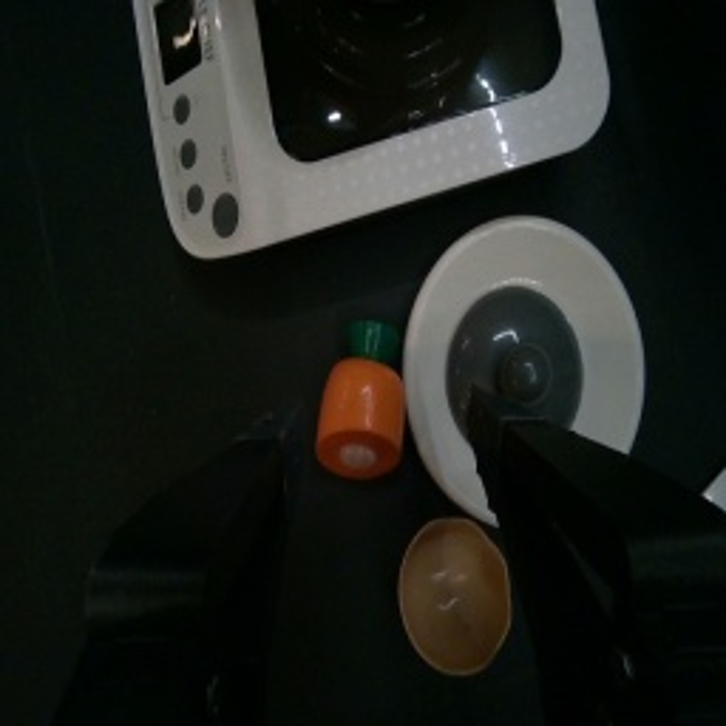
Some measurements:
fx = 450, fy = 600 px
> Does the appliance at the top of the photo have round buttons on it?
Yes, it has several round buttons on its left side.
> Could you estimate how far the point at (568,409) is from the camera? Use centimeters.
19.1 cm
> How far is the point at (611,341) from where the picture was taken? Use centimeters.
19.2 cm
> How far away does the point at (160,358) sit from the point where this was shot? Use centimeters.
20.8 cm
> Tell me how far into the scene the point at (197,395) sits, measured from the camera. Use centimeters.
20.6 cm
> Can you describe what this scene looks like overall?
A dark surface holds several kitchen-style items, seen from above between two black gripper fingers. A pale appliance with round buttons and a glossy dark panel sits at the top, and below it are a toy carrot piece, a round plate-like object and a small oval bowl-shaped item. The lighting is dim.
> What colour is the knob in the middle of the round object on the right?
The knob is dark grey.
